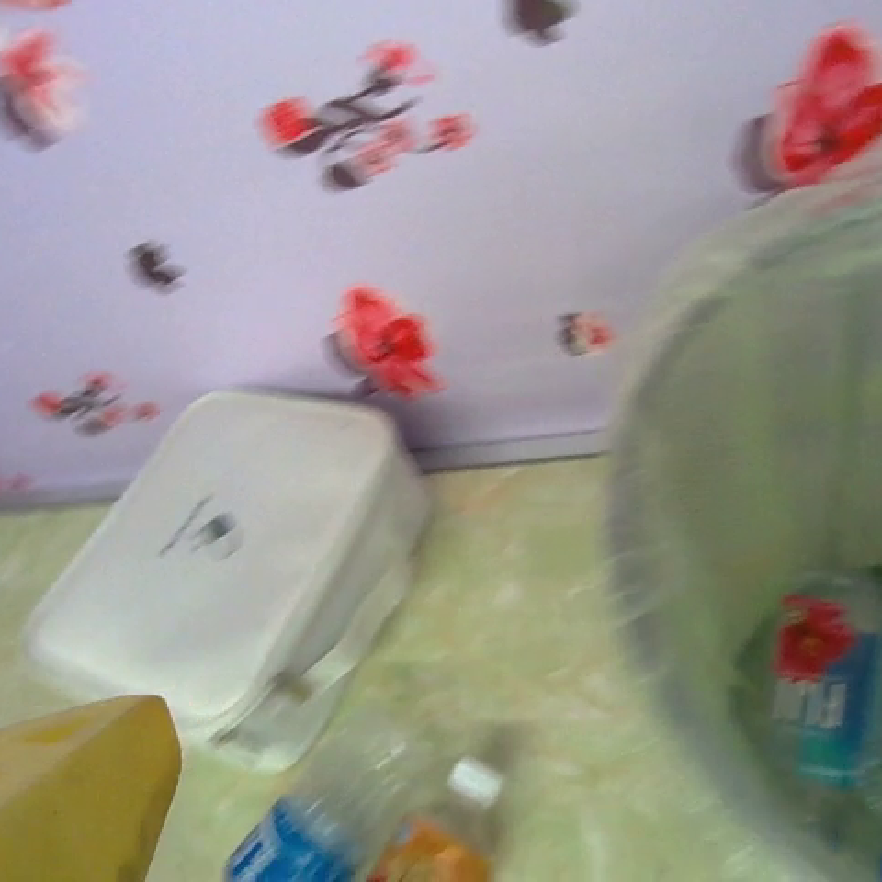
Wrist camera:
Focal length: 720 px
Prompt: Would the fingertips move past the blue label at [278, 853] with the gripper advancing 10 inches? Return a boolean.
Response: True

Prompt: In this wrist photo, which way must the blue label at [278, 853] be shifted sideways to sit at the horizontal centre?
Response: Right.

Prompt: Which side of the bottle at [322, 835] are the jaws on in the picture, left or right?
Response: Right.

